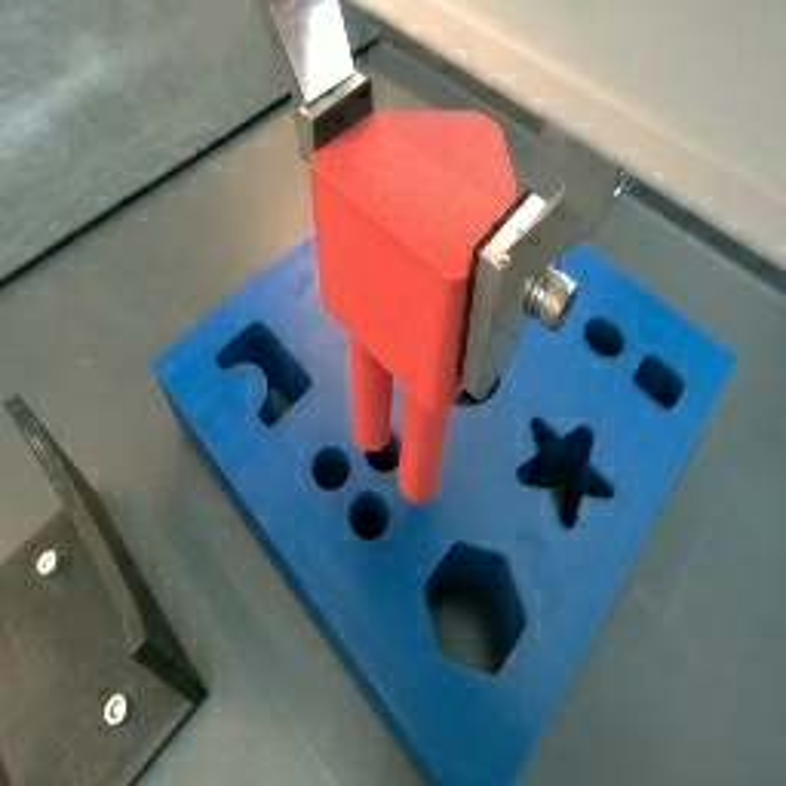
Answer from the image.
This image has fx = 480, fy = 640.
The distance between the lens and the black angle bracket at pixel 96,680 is 23.3cm.
